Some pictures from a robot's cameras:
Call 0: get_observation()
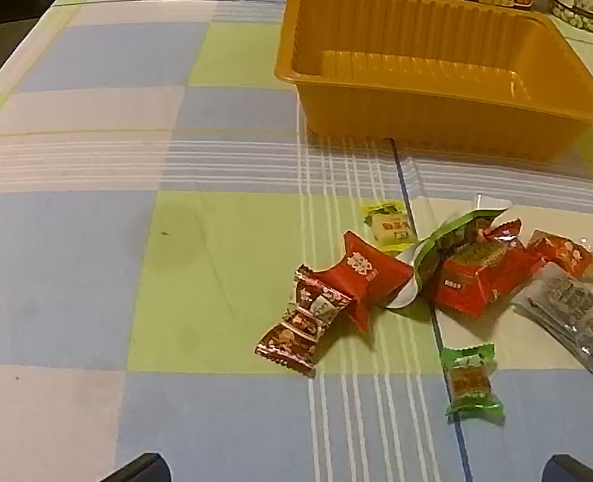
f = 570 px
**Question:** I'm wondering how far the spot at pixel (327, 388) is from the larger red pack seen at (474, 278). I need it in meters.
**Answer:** About 0.103m.

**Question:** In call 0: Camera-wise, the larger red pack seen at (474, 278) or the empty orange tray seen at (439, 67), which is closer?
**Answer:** The larger red pack.

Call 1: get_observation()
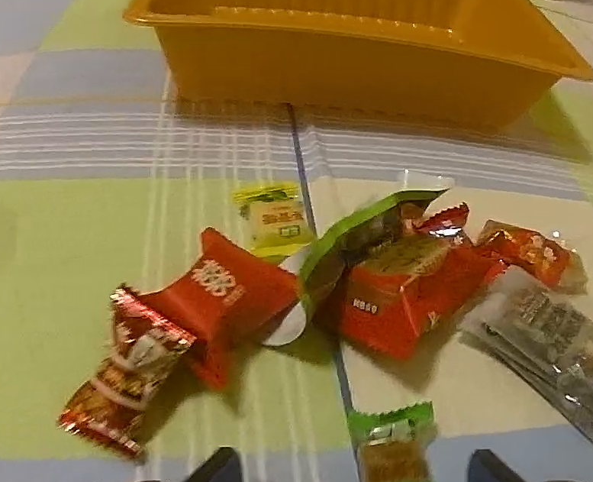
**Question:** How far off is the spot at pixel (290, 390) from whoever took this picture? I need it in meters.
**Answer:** About 0.203m.

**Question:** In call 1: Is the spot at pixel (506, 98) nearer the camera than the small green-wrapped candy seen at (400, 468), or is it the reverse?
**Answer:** The small green-wrapped candy seen at (400, 468).

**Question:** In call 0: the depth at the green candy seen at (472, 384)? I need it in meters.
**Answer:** About 0.280m.

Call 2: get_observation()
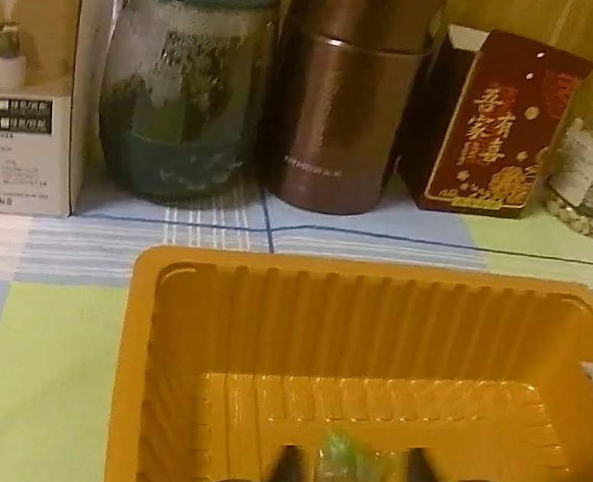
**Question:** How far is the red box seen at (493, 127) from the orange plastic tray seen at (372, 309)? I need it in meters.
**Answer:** About 0.220m.

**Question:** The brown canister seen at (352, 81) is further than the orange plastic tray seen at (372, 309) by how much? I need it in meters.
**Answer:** About 0.089m.

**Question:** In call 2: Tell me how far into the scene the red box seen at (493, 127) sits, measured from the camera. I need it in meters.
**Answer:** About 0.436m.

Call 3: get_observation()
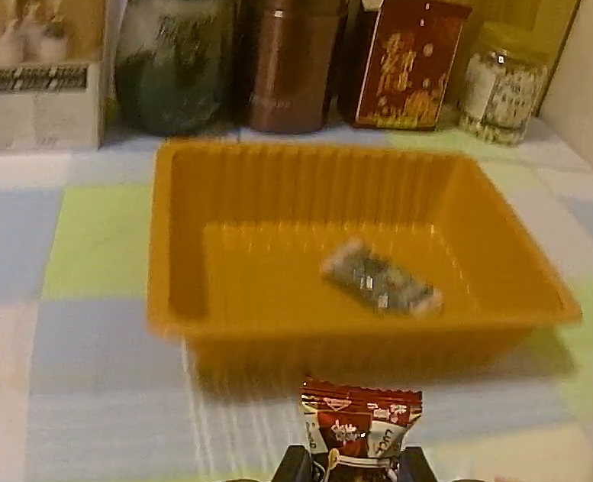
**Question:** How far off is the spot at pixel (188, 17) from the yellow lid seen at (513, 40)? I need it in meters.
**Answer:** About 0.379m.

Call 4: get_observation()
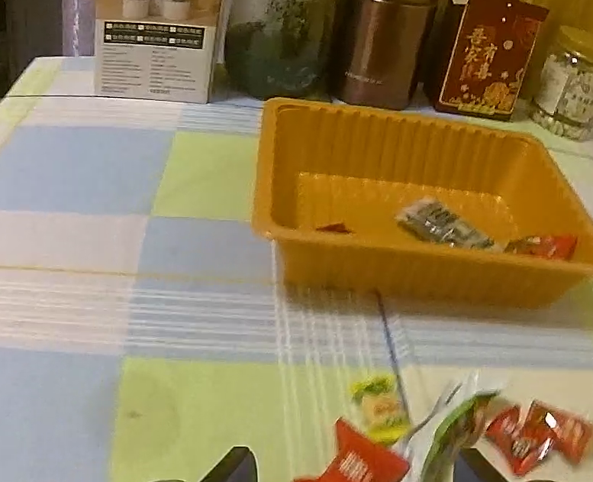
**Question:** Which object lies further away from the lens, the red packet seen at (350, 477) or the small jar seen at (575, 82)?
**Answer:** The small jar.

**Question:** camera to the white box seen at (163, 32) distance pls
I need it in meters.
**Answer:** About 0.569m.

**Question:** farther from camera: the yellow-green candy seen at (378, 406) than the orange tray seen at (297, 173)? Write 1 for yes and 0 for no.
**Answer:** 0

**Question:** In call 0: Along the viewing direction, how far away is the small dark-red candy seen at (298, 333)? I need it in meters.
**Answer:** About 0.296m.

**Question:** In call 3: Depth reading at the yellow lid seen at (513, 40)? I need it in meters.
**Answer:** About 0.626m.

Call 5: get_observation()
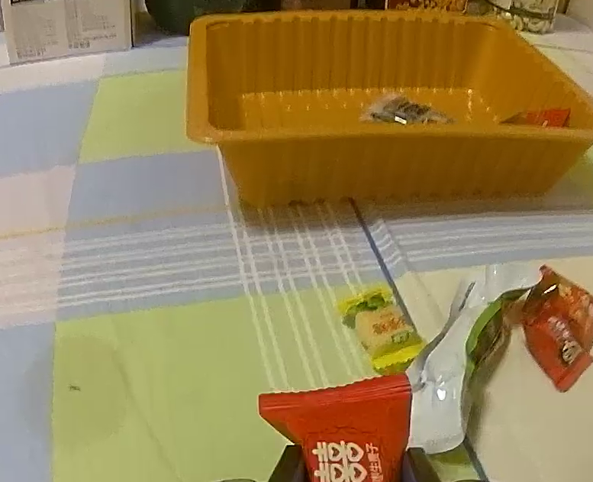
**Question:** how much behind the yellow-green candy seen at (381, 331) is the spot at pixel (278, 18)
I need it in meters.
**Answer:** About 0.181m.

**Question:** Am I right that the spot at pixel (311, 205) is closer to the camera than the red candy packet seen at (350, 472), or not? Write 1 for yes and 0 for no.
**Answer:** 0

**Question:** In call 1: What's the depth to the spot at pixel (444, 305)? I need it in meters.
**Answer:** About 0.216m.

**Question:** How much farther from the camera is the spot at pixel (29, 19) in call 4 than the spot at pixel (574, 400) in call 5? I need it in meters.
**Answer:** 0.518m.

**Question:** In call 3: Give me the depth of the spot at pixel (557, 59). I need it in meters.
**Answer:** About 0.755m.

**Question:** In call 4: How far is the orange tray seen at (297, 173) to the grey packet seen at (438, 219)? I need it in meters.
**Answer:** About 0.142m.

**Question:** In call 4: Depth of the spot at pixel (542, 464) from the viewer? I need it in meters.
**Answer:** About 0.311m.

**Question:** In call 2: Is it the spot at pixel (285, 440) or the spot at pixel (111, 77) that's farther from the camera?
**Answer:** The spot at pixel (111, 77).

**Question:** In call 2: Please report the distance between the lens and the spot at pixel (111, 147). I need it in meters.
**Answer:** About 0.401m.

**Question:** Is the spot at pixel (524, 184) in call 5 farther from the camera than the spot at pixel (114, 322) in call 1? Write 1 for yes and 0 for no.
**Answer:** 1

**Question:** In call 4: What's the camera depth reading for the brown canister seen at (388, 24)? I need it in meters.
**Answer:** About 0.613m.

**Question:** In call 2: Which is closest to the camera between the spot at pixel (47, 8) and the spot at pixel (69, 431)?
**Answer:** The spot at pixel (69, 431).

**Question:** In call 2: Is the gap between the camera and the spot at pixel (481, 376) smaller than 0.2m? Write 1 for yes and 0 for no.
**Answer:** 0

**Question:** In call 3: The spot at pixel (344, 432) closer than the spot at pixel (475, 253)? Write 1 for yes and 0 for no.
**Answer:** 1

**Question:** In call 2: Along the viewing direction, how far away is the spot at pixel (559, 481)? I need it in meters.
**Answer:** About 0.280m.

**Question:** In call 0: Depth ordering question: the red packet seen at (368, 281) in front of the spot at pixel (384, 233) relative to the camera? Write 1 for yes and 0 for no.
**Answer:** 1

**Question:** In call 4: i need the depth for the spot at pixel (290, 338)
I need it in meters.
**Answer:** About 0.374m.

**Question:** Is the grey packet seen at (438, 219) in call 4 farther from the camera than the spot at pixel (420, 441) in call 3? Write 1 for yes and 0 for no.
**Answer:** 1

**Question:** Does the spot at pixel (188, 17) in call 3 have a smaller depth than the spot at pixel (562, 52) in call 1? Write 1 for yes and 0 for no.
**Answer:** 0

